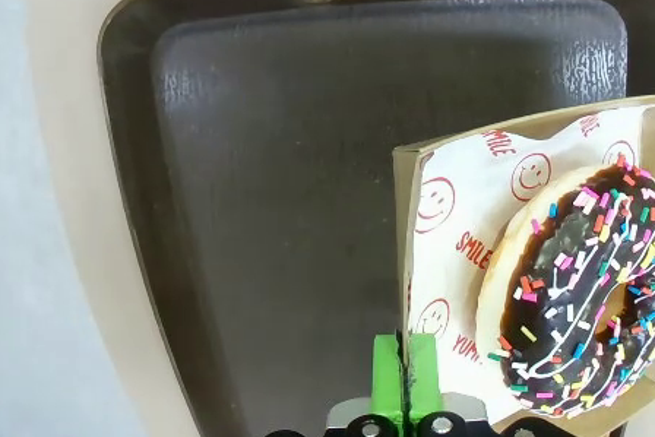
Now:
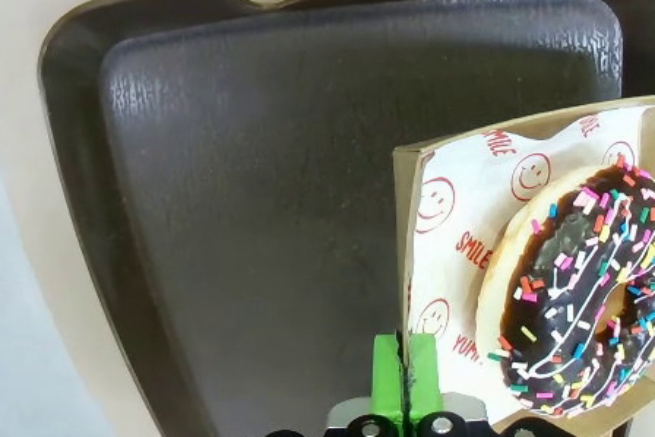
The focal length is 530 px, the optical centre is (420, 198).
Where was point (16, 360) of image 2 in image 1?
[43, 333]
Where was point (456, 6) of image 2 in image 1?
[483, 6]
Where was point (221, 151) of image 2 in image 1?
[266, 130]
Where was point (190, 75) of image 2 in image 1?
[241, 59]
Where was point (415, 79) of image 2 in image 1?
[445, 70]
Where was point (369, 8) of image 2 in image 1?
[406, 5]
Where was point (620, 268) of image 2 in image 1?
moved
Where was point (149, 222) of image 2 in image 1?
[192, 196]
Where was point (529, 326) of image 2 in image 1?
moved
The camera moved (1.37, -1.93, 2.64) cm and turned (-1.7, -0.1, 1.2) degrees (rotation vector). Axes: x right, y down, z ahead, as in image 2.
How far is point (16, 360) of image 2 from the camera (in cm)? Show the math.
Same point in image 1: (43, 333)
Lens distortion: too large to triangulate
Depth ≈ 28.3 cm
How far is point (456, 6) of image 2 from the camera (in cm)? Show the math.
Same point in image 1: (483, 6)
Lens distortion: too large to triangulate
Depth ≈ 22.3 cm
